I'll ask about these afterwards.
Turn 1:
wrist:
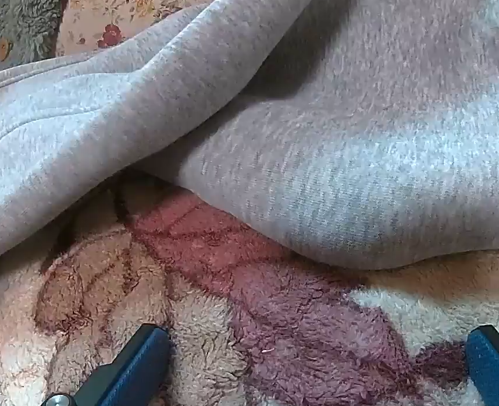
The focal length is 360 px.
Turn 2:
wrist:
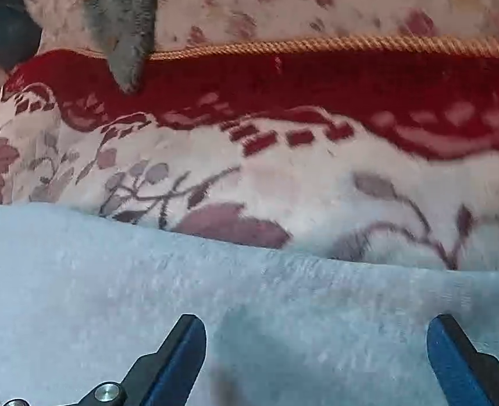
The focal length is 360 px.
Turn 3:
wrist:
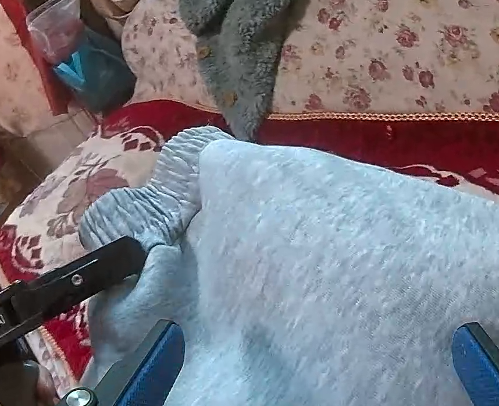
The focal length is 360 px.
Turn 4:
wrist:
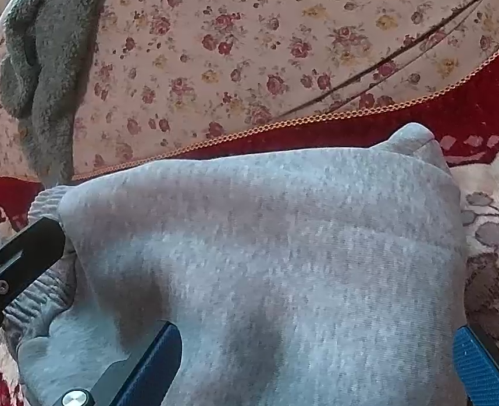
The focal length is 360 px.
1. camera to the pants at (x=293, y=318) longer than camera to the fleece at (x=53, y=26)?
No
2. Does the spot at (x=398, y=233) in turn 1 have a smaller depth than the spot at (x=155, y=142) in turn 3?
Yes
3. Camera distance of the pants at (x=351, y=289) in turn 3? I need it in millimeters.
132 mm
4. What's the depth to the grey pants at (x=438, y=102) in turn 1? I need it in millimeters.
139 mm
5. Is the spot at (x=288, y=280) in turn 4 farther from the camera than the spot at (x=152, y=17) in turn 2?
No
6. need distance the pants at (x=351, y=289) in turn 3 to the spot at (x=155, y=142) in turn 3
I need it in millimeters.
617 mm
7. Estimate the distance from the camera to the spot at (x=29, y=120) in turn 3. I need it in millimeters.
1378 mm
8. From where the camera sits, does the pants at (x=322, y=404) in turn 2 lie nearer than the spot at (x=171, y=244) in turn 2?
Yes
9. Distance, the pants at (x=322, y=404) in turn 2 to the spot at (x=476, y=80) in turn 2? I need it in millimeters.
254 mm
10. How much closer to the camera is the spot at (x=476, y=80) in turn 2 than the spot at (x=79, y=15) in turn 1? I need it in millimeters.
107 mm
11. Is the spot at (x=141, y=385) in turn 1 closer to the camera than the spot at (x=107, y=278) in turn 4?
Yes
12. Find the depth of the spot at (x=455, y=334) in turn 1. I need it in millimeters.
94 mm
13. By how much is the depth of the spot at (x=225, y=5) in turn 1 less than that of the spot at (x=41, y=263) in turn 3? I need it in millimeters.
432 mm
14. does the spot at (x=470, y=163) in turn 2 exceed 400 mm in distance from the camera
No
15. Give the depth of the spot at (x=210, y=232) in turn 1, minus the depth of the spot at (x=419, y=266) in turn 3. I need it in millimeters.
25 mm
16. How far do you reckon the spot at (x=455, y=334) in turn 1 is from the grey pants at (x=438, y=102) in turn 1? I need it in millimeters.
100 mm
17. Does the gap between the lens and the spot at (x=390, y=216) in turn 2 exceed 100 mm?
Yes
